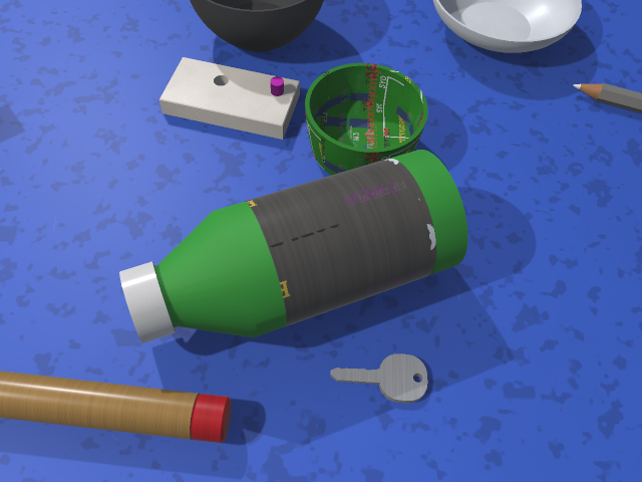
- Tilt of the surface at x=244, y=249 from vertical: 77°
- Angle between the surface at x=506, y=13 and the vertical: 90°
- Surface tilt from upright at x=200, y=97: 90°
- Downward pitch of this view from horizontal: 57°
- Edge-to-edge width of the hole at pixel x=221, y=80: 8 mm
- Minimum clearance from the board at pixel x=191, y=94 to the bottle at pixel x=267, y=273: 60 mm
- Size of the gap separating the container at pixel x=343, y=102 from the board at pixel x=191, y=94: 13 mm
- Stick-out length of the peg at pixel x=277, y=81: 8 mm
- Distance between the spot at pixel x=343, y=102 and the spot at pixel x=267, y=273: 143 mm
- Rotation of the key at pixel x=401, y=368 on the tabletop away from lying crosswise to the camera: 3°
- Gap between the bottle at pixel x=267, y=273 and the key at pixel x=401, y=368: 24 mm
